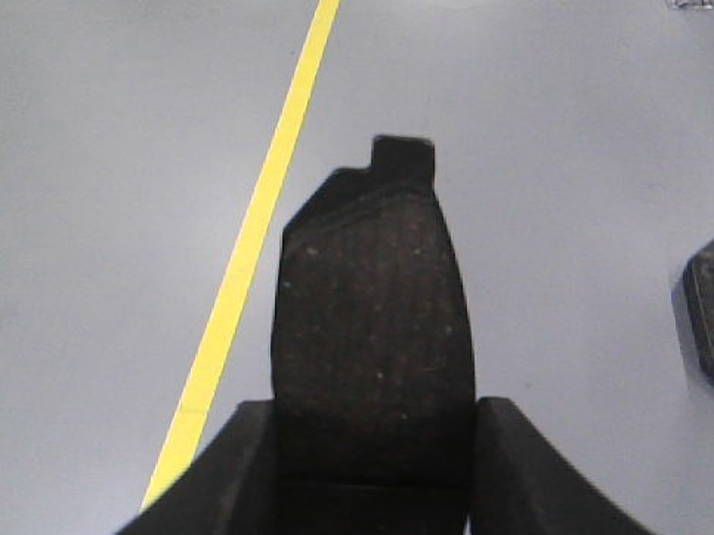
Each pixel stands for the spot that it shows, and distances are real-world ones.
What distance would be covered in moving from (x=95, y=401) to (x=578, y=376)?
31.72 inches

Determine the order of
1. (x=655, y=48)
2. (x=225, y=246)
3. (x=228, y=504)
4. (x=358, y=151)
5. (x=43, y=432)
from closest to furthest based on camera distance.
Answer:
(x=228, y=504)
(x=43, y=432)
(x=225, y=246)
(x=358, y=151)
(x=655, y=48)

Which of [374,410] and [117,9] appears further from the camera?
[117,9]

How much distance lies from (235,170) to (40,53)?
27.56 inches

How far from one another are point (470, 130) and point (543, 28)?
46.0 cm

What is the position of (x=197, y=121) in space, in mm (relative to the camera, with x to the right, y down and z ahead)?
(-365, -333, 1677)

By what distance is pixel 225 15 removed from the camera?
6.454 ft

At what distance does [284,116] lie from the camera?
1.684m

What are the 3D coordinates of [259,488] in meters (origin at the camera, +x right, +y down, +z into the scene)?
(-0.012, 0.028, 0.092)

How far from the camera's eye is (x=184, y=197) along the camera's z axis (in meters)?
1.519

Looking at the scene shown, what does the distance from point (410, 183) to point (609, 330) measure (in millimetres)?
1227

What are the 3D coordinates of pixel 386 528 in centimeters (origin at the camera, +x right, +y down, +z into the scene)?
(0.5, 4.7, 13.0)

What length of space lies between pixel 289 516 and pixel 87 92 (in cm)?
181.1

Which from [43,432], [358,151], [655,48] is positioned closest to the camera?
[43,432]

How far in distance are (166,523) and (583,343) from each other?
1.256m

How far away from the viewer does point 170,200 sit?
1.513 meters

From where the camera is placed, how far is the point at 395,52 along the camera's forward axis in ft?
6.015

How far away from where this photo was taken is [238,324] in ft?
4.289

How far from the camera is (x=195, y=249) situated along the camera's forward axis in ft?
4.677

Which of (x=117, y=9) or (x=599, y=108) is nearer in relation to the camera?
(x=599, y=108)

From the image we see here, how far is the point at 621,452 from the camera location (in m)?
1.128

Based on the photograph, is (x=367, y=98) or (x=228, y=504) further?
(x=367, y=98)

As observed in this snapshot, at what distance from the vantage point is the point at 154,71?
5.935 feet
